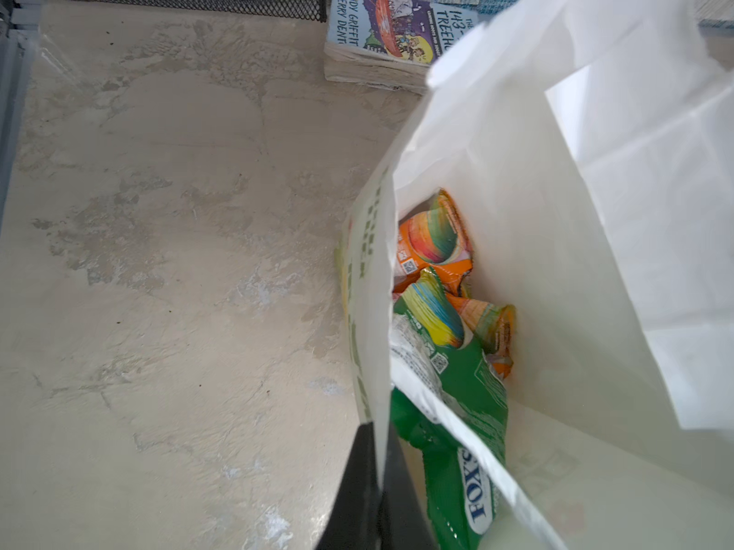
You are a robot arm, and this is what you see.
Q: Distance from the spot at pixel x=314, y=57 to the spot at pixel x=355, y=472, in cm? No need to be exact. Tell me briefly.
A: About 45 cm apart.
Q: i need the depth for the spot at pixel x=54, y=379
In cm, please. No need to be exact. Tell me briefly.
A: Close to 30 cm.
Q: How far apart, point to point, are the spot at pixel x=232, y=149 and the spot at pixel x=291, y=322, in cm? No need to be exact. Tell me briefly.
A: ~20 cm
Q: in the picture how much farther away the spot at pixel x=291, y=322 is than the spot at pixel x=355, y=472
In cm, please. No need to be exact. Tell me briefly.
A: Just about 26 cm.
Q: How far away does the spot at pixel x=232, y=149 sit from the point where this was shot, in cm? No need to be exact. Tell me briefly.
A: About 36 cm.
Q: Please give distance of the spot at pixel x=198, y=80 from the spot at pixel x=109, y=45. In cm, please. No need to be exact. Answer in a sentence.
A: It's about 11 cm.
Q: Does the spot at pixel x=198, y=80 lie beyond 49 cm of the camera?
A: nope
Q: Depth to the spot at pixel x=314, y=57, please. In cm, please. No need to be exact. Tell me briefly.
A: 40 cm or so.
